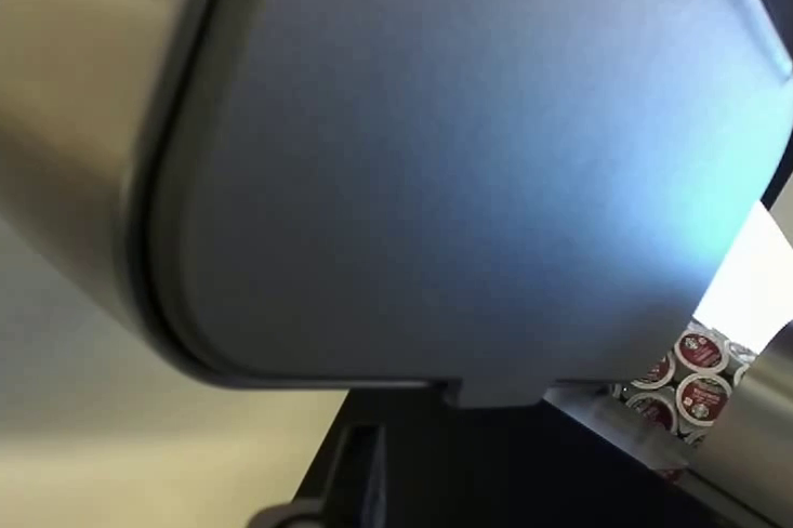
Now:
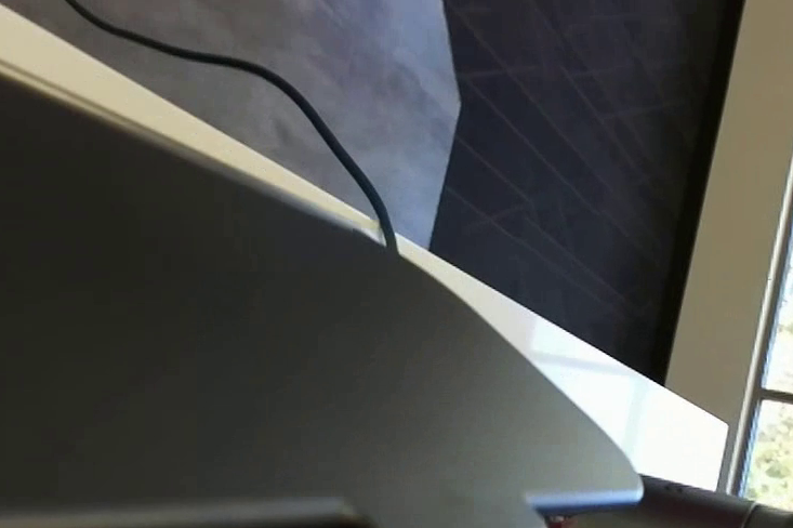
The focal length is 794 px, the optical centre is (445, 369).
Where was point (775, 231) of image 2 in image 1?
out of view
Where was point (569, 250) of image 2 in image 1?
hidden
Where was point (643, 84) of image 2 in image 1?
out of view
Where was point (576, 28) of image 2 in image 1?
out of view
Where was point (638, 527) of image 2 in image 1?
out of view
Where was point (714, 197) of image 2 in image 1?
out of view
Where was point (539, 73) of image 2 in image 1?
out of view
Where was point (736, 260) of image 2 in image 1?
out of view
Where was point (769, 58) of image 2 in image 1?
out of view
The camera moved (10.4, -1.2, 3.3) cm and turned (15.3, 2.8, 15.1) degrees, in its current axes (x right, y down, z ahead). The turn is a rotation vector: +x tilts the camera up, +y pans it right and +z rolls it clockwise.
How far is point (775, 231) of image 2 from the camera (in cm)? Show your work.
In image 1: out of view, so can't triangulate
Depth by eye ≈ 338.7 cm
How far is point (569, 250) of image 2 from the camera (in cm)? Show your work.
In image 1: hidden, so can't triangulate
Depth by eye ≈ 277.4 cm
